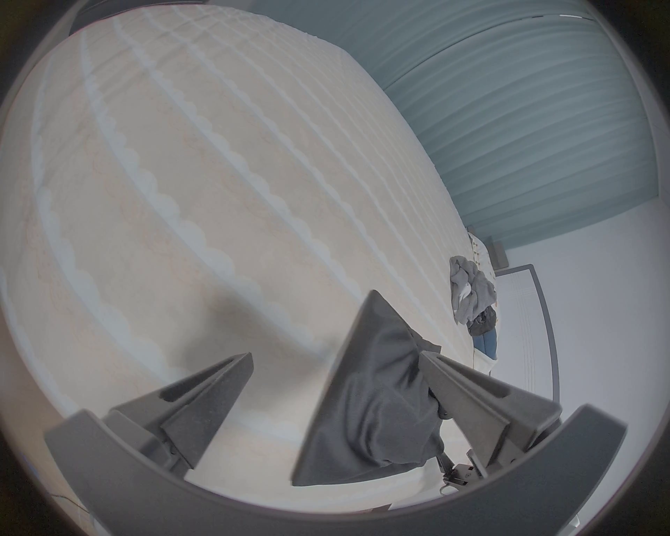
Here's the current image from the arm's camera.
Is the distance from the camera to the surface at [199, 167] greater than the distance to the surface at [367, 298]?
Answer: no
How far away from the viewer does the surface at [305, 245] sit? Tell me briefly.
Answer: From the lens, the surface at [305, 245] is about 17.1cm away.
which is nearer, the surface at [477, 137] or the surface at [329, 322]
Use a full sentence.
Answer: Between the surface at [477, 137] and the surface at [329, 322], the one closer to the camera is the surface at [329, 322].
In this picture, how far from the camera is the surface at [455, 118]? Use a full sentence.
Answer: The camera sees the surface at [455, 118] at a depth of 88.3cm.
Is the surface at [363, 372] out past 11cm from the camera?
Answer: yes
